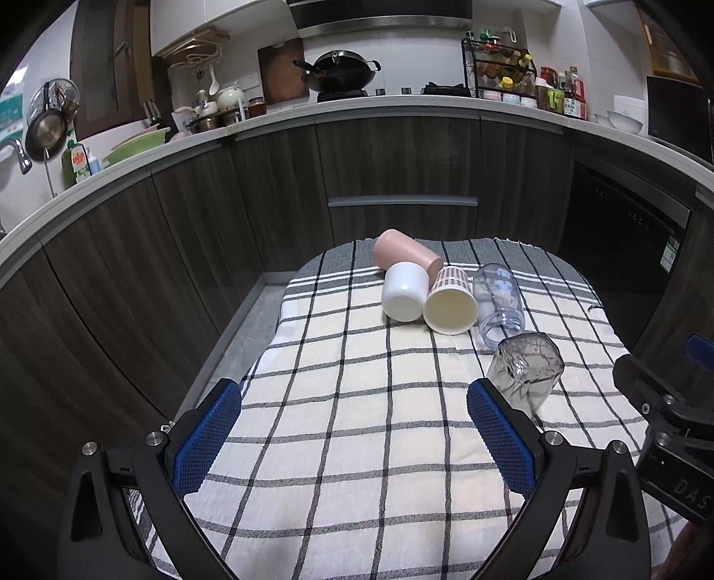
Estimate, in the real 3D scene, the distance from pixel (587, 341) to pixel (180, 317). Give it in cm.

101.9 centimeters

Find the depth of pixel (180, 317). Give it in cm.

74.9 centimeters

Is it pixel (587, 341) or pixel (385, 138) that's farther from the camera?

pixel (385, 138)

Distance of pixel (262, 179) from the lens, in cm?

99.2 centimeters

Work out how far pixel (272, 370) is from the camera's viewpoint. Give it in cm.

34.0 centimeters

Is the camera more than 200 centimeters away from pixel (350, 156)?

nope

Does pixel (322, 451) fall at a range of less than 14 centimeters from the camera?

nope

